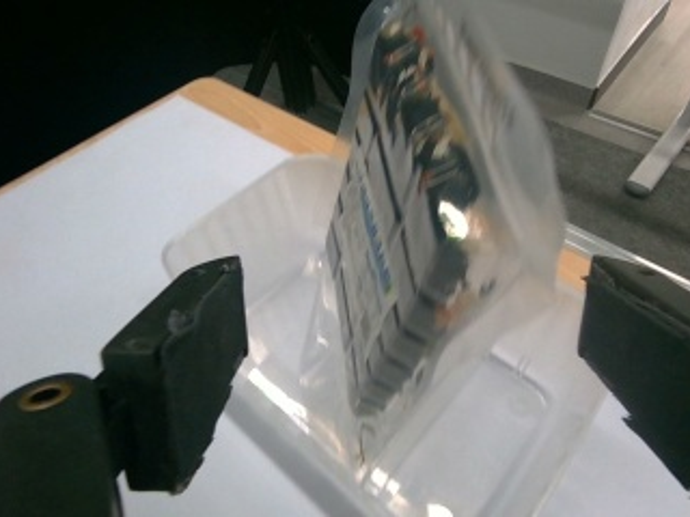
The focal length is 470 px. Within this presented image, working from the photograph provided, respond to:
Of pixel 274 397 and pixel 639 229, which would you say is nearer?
pixel 274 397

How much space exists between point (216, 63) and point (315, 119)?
34.3 cm

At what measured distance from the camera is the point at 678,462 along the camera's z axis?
0.07m

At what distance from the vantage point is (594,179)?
4.291ft

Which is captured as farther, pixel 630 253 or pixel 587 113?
pixel 587 113

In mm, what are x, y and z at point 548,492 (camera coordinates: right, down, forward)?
(114, 131, 255)

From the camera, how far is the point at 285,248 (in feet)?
1.20

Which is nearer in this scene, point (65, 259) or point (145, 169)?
point (65, 259)

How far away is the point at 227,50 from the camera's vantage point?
56.30 inches

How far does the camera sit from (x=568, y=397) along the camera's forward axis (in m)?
0.29

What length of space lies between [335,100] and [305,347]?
1393 millimetres

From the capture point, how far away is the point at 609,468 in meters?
0.26

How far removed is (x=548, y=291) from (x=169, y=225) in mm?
319

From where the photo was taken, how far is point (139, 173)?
18.34 inches

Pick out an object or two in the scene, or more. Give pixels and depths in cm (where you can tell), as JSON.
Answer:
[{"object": "tray", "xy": [231, 244], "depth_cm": 31.8}, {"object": "bag", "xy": [425, 203]}]

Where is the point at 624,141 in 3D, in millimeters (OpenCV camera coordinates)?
(870, -366, 1399)

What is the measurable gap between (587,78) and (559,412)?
4.904 feet

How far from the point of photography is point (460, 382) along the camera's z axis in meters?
0.31
